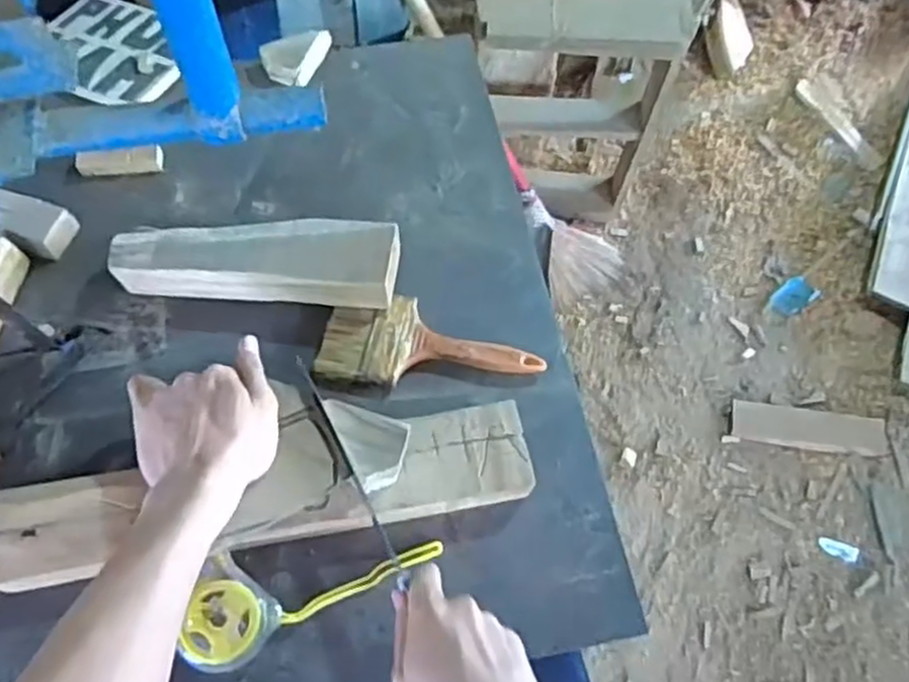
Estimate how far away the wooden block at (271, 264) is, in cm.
65.8
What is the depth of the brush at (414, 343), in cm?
64.0
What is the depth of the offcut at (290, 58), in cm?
79.4
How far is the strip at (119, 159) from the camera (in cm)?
72.3
